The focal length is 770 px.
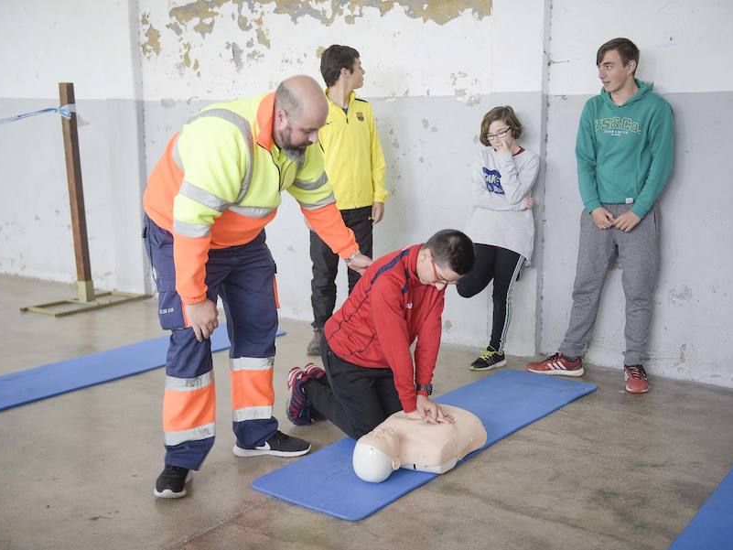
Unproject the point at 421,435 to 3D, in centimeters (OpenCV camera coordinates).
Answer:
(19, 57, 271)

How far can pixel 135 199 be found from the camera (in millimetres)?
5816

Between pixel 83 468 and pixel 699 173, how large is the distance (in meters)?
3.02

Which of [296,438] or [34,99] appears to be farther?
[34,99]

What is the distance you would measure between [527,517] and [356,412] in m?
0.77

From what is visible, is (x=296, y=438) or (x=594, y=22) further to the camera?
(x=594, y=22)

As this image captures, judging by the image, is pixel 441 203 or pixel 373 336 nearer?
pixel 373 336

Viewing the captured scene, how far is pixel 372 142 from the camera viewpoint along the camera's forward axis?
425cm

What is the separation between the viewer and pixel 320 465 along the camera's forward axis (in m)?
2.80

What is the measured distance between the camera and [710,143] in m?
3.62

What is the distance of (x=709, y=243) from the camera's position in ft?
12.1

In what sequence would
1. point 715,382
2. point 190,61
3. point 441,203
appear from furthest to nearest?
point 190,61 > point 441,203 > point 715,382

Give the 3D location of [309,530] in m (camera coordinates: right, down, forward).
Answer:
(-0.18, 0.79, 2.36)

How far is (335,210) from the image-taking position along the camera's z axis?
289 centimetres

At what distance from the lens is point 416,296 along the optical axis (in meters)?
2.76

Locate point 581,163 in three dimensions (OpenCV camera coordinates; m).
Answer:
(1.06, -0.55, 3.77)

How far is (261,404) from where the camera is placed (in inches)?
114

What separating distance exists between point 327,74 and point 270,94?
1677mm

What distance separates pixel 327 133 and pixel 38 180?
3.38 m

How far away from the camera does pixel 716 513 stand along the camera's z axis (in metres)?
2.42

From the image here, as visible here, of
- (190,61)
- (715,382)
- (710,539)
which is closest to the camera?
(710,539)

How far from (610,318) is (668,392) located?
51 cm

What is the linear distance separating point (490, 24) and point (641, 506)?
2.64m
